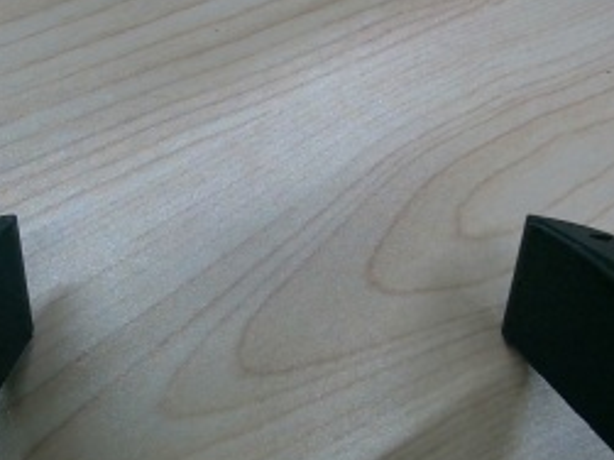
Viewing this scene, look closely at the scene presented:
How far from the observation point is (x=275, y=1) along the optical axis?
0.445 ft

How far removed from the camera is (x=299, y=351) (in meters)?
0.10

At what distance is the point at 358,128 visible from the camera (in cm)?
12.1

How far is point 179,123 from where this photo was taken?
0.373 ft

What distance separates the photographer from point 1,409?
0.08 m

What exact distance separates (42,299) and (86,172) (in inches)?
1.11

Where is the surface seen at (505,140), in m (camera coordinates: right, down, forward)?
(0.043, -0.020, 0.127)

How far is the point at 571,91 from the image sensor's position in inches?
5.41

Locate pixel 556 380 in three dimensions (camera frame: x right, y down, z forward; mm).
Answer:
(38, 23, 88)

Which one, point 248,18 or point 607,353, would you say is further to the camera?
point 248,18

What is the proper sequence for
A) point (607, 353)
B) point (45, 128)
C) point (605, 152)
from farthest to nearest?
point (605, 152) → point (45, 128) → point (607, 353)

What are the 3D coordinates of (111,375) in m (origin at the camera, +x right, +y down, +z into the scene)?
(-0.034, 0.025, 0.088)

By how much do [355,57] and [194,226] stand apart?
6.0cm

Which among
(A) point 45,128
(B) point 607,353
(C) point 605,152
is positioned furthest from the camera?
(C) point 605,152

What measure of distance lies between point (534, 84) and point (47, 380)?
0.414 feet

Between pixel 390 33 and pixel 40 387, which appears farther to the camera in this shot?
pixel 390 33

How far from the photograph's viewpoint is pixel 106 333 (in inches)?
3.57

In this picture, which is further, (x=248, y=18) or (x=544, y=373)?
(x=248, y=18)

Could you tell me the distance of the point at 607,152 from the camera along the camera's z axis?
0.428 feet

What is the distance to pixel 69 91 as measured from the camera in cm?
11.2

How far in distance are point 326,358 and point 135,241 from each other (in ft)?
0.14

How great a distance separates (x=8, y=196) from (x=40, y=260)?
0.02m

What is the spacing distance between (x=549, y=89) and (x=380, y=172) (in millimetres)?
51
